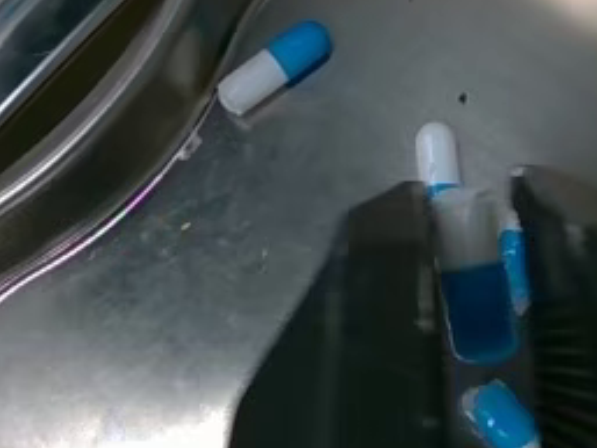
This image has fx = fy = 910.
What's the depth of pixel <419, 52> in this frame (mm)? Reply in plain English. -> As far as I can tell, pixel <419, 52> is 161mm from the camera.
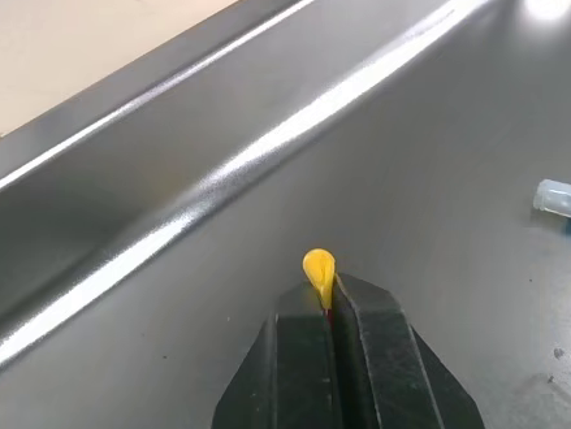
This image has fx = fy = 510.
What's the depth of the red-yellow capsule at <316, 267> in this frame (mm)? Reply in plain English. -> As far as I can tell, the red-yellow capsule at <316, 267> is 104mm from the camera.
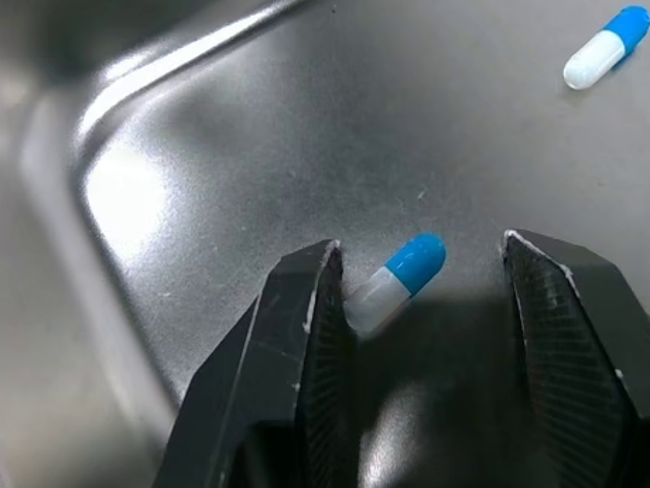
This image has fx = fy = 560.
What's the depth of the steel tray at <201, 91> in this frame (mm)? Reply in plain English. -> As far as I can tell, the steel tray at <201, 91> is 124mm from the camera.
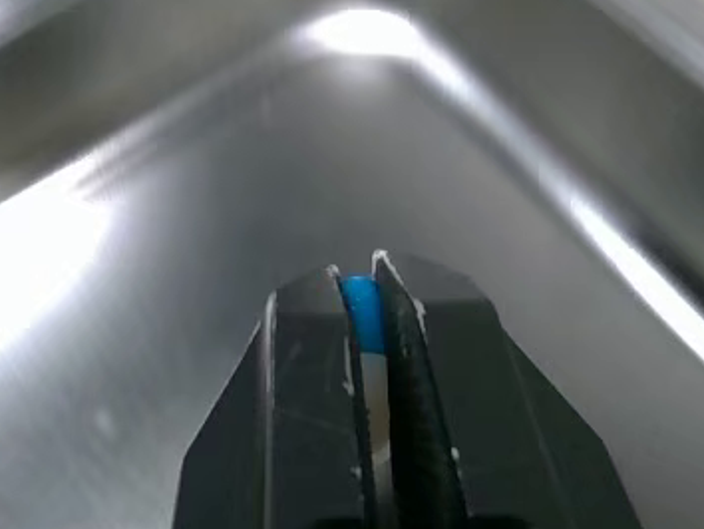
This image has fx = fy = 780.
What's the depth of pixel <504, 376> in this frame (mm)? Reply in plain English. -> As far as I can tell, pixel <504, 376> is 72mm from the camera.
